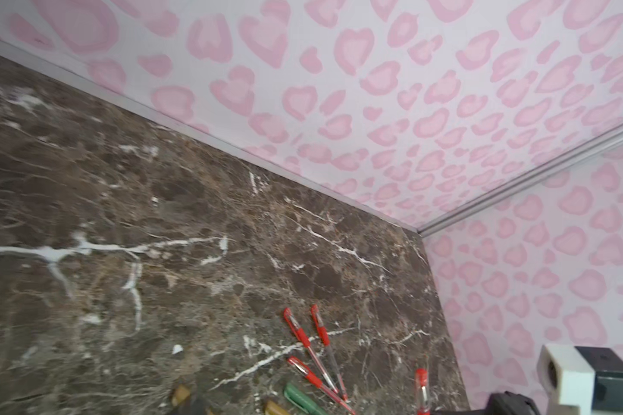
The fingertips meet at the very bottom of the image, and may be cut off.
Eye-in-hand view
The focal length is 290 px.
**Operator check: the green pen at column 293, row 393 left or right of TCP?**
left

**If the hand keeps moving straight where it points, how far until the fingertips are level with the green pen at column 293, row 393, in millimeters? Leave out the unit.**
203

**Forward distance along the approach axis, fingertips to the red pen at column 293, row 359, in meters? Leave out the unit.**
0.240

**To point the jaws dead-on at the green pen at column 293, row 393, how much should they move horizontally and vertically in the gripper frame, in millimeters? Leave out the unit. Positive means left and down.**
71, 261

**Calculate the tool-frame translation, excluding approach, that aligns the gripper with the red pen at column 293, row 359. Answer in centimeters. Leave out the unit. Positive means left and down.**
7.5, 24.1

